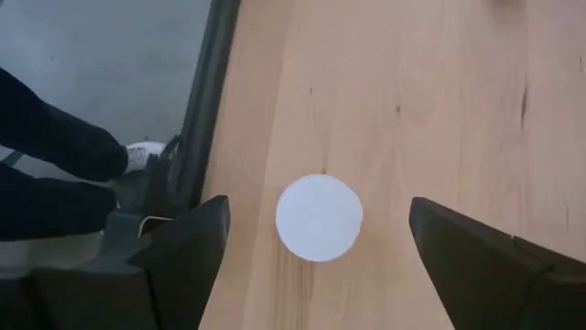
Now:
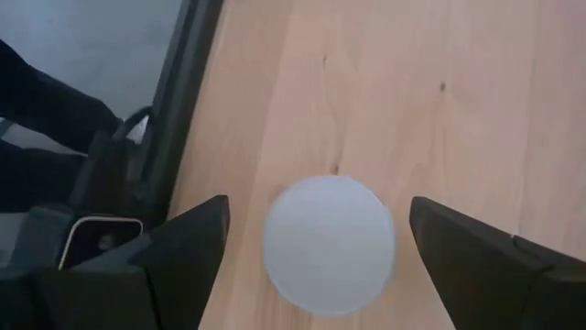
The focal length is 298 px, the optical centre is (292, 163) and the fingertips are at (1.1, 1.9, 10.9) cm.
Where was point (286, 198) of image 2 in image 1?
[288, 193]
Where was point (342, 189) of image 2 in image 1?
[328, 185]
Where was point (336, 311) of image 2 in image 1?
[326, 259]
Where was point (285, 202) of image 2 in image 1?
[288, 196]
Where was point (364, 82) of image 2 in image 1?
[341, 106]
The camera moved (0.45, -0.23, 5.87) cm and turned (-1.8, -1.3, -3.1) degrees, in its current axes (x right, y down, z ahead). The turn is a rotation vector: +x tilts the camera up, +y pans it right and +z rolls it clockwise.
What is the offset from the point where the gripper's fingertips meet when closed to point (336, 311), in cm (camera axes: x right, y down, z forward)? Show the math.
Same point in image 1: (326, 259)
Lens distortion: small
With the camera's turn undone = (326, 259) rotated by (1.8, 1.3, 3.1) degrees = (328, 251)
Shift in y = 251 - 311 = -60 px
Pixels from centre = 251 - 163 = 88 px
Depth = (focal length × move down - pixels from centre × move ahead) / shift = (298 × (-0.23) - 88 × 5.87) / (-60) = (-68.54 - 516.56) / (-60) = -585.1 / (-60) = 9.8 cm
Right of the camera = (x - centre x) × depth / focal length = (336 - 292) × 9.8 / 298 = 1.4 cm
Down from the camera = (y - centre y) × depth / focal length = (311 - 163) × 9.8 / 298 = 4.9 cm
Offset = (right, down, depth) - fingertips = (1.4, 4.9, 9.8) - (1.1, 1.9, 10.9) = (0.3, 3.0, -1.1) cm
If I closed now, would that point be between the fingertips? no
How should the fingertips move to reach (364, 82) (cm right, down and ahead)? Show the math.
Same point in image 1: (341, 106)
Lens distortion: small
With the camera's turn undone = (341, 106) rotated by (1.8, 1.3, 3.1) degrees = (352, 99)
Shift in y = 99 - 82 = 17 px
Pixels from centre = 99 - 163 = -64 px
Depth = (focal length × move down - pixels from centre × move ahead) / shift = (298 × (-0.23) - (-64) × 5.87) / 17 = (-68.54 - (-375.68)) / 17 = 307.14 / 17 = 18.1 cm
Right of the camera = (x - centre x) × depth / focal length = (364 - 292) × 18.1 / 298 = 4.4 cm
Down from the camera = (y - centre y) × depth / focal length = (82 - 163) × 18.1 / 298 = -4.9 cm
Offset = (right, down, depth) - fingertips = (4.4, -4.9, 18.1) - (1.1, 1.9, 10.9) = (3.3, -6.8, 7.2) cm
If I closed now, would that point be between the fingertips? no
